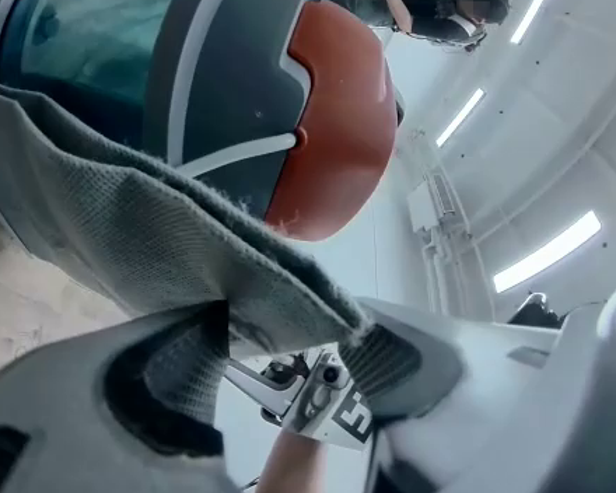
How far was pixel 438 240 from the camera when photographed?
317.2cm

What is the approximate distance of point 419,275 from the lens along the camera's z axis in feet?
11.57

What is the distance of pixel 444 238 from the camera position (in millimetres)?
3250

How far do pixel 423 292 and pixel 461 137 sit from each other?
3054mm

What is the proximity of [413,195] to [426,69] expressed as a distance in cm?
277.3

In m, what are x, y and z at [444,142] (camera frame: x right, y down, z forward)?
(2.608, -1.780, 3.307)

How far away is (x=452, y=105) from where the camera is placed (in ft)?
11.45

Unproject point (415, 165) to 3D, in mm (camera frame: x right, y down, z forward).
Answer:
(2646, -1825, 4646)

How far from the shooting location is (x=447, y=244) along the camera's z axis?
3.20 m

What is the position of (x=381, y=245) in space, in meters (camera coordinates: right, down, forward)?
(1.211, 0.012, 3.488)

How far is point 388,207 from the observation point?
4.04 metres

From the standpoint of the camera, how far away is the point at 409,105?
4.04m

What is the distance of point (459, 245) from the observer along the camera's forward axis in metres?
3.26

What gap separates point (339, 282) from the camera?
2.87 meters
